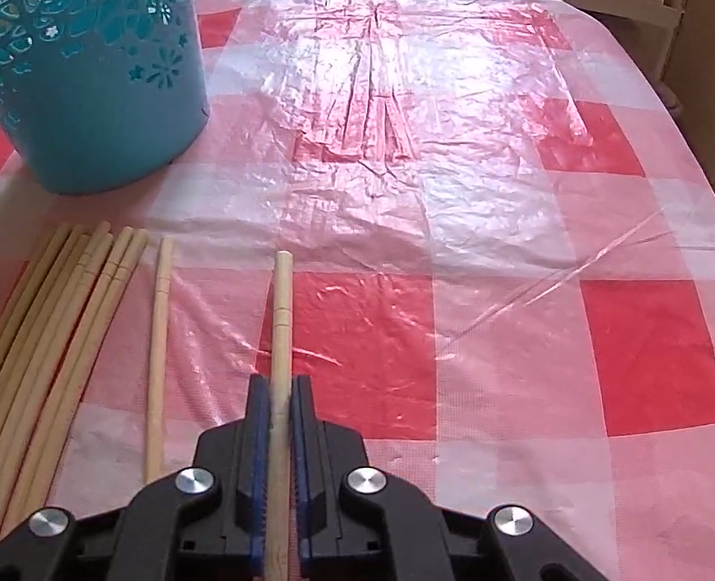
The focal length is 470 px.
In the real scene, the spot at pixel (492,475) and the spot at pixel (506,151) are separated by 136 mm, point to point.
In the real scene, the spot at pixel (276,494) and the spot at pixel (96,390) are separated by 69 mm, point to point.
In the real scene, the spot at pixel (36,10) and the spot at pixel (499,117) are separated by 199 mm, point to point.
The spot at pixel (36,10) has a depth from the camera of 104 mm.
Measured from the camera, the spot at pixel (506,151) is 193 mm away.
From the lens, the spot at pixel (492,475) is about 119 mm away.
